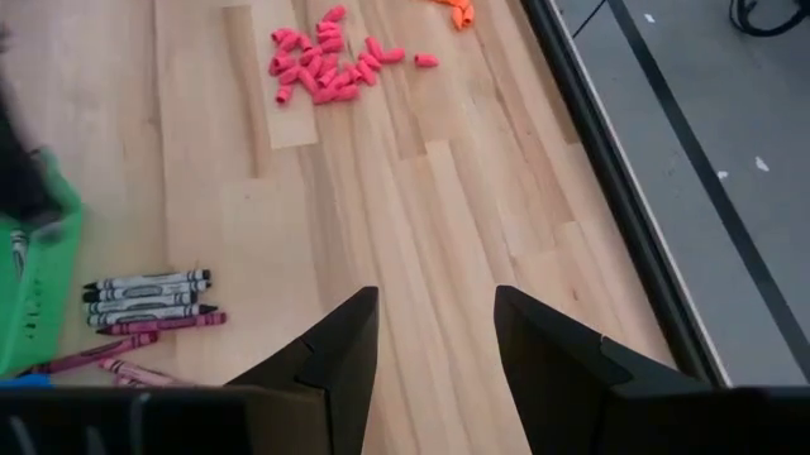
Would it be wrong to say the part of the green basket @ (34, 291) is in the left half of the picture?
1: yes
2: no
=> 2
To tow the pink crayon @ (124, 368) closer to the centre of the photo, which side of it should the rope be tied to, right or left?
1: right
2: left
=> 1
